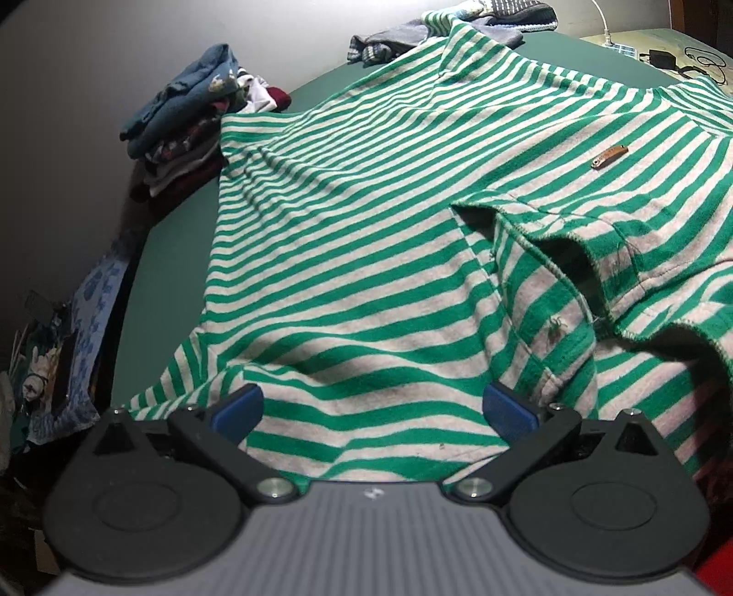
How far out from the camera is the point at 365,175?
29.1 cm

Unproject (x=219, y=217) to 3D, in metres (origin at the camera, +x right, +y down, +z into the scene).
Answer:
(-0.184, -0.103, 0.358)

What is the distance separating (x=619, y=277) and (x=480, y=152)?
160 millimetres

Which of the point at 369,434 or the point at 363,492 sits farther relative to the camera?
the point at 369,434

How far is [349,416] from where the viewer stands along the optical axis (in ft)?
0.575

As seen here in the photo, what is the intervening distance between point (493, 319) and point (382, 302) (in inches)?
2.79

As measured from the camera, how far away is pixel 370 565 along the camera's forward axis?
4.2cm

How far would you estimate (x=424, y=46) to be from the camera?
380 mm

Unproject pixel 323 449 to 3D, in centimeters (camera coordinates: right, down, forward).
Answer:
(-2.9, 7.4, 16.5)

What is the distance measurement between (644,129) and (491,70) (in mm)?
210

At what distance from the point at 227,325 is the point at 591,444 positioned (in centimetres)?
25.1

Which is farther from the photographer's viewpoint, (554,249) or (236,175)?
(236,175)

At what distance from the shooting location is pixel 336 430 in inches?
6.74

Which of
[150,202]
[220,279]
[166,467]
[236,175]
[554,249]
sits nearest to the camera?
[166,467]

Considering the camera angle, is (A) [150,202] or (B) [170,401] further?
(A) [150,202]

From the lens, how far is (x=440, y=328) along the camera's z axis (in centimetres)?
18.1

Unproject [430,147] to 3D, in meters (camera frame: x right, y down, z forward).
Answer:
(0.046, -0.141, 0.279)

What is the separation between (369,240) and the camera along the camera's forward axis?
0.242 m

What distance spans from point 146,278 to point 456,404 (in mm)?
432

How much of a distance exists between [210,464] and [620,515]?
3.54 inches

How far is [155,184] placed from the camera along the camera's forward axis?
44.8 centimetres

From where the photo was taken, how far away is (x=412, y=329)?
18.9 cm

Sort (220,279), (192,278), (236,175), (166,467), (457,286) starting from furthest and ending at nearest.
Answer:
(236,175)
(192,278)
(220,279)
(457,286)
(166,467)
